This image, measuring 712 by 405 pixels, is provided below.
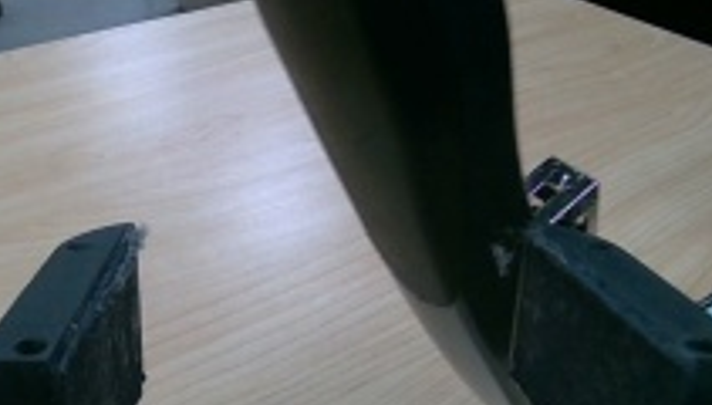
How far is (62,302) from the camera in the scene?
7.8cm

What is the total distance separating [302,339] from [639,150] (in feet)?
0.90

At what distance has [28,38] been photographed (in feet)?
6.48

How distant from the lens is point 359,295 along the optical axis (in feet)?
1.14

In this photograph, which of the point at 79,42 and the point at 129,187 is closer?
the point at 129,187

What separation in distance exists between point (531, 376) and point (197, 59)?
19.38 inches

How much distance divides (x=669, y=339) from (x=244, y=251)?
30.3 centimetres

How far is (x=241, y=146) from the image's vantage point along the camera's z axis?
0.45 m

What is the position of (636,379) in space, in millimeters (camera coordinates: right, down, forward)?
(29, 18, 80)

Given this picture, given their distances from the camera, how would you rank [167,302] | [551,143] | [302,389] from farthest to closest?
1. [551,143]
2. [167,302]
3. [302,389]

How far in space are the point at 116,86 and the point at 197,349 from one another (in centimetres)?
26.9

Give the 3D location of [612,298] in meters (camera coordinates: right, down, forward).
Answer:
(0.028, 0.011, 0.086)

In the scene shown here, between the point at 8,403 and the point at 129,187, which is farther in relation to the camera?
the point at 129,187

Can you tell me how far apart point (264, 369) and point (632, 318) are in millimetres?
239

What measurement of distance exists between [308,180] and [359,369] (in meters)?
0.15

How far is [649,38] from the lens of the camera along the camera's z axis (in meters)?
0.64

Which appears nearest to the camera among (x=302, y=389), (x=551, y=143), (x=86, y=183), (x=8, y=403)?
(x=8, y=403)

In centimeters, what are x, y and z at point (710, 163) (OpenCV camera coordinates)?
(21.2, -2.3, 47.9)

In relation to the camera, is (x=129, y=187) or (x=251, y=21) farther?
(x=251, y=21)

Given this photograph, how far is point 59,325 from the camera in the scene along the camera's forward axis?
7.3 cm

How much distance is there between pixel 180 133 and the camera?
0.46 m

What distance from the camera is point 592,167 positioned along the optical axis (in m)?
0.46

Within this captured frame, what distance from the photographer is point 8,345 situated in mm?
69
